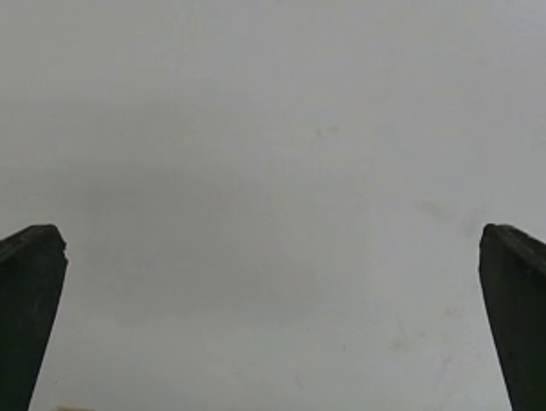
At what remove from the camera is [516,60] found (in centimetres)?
35.2

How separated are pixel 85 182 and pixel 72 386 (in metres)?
0.136

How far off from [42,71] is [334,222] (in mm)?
187

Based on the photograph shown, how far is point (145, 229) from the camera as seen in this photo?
419 millimetres

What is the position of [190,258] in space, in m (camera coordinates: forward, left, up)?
(0.419, 0.049, -0.030)

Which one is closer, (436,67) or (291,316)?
(436,67)

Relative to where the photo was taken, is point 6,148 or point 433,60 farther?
point 6,148

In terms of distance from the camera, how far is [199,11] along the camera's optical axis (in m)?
0.376

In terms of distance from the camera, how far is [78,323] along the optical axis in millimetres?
447

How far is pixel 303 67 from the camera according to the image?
0.374m

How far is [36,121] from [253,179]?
13.2 centimetres

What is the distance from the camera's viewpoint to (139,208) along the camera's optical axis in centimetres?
41.6

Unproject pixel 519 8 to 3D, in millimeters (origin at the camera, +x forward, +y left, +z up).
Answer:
(344, -122, 98)

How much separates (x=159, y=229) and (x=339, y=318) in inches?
4.58

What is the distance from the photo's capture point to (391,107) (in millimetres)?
370

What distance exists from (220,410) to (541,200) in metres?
0.228

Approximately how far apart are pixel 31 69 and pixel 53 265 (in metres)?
0.286

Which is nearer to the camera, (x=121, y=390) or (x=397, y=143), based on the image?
(x=397, y=143)

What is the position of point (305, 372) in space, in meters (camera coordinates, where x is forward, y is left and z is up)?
(0.425, -0.019, -0.098)

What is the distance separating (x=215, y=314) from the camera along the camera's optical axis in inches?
16.77

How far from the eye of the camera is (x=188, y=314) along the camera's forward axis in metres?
0.430
